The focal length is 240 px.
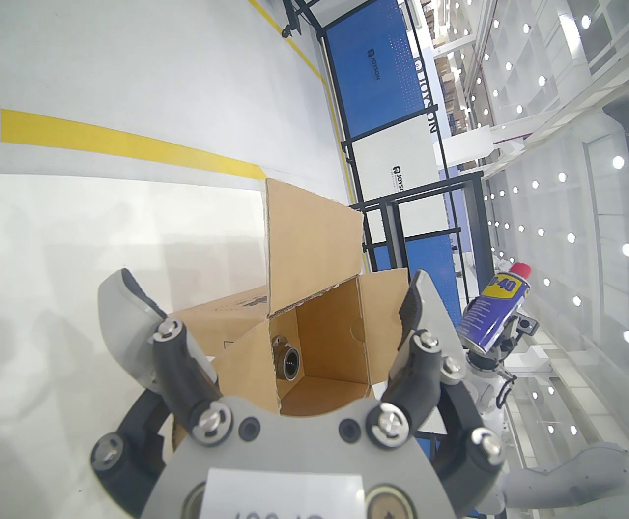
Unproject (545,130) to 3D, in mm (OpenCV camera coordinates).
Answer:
(3531, -1920, 3071)

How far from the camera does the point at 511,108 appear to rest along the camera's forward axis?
374.9 cm

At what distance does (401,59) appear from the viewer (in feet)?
8.478

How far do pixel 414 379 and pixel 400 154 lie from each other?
318.3cm

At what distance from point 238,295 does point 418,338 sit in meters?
0.312

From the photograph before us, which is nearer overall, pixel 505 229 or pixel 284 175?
pixel 284 175

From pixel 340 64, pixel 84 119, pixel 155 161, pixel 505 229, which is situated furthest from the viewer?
pixel 505 229

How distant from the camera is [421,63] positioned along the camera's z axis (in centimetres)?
249.9

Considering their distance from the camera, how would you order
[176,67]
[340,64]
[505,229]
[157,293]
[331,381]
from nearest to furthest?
[157,293] < [331,381] < [176,67] < [340,64] < [505,229]

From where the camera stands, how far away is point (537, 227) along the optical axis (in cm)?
398.4

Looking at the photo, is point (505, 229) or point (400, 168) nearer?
point (400, 168)

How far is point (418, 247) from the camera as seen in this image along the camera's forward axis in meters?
2.849

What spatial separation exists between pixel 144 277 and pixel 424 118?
3221 millimetres

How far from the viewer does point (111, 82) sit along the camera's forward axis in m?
0.831

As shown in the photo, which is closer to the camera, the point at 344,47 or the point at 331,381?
the point at 331,381

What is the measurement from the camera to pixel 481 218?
0.825 m

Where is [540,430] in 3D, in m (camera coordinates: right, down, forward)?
(4.190, 2.906, 3.642)

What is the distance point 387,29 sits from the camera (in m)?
2.602

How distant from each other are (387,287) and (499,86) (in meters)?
5.736

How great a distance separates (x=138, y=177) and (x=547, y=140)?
5316 mm

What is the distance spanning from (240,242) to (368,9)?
3947 millimetres

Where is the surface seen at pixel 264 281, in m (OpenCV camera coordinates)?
(-0.072, 0.036, 0.465)

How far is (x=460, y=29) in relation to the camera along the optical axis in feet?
11.821
